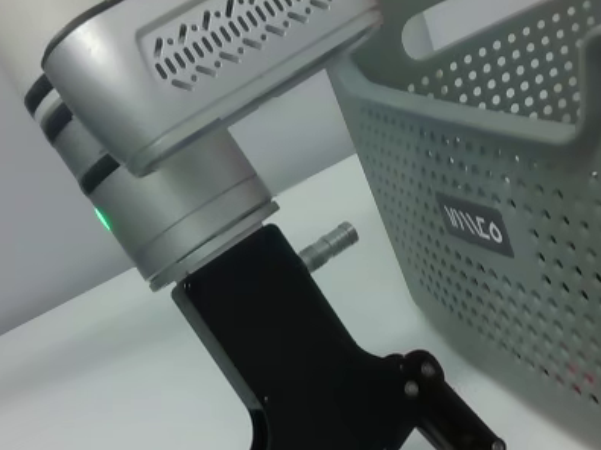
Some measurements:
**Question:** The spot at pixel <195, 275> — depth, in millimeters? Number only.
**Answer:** 326

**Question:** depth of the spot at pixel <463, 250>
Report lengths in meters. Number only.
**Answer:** 0.414

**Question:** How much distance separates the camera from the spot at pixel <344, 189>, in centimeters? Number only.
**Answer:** 80.8

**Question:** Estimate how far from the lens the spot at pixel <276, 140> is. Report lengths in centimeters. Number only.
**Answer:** 88.3

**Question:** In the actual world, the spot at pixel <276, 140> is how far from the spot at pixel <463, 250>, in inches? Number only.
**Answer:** 19.2

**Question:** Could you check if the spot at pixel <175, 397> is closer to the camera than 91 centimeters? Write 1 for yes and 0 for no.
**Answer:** 1

